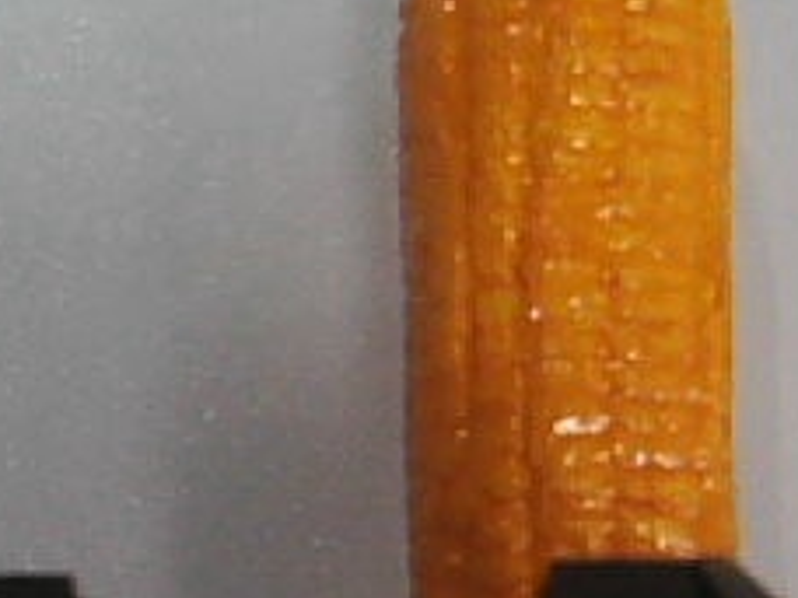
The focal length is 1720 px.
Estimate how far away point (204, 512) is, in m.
0.240
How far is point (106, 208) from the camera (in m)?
0.255
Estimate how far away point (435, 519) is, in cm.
20.6
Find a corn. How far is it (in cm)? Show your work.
Pixel: (561, 68)
Opposite edges: (410, 385), (728, 383)
Apparent size = √((728 − 410)² + (385 − 383)²) = 318 px
Real size ≈ 3.8 cm
Depth = focal length × real size ÷ apparent size = 1720 × 3.8 ÷ 318 = 20.6 cm
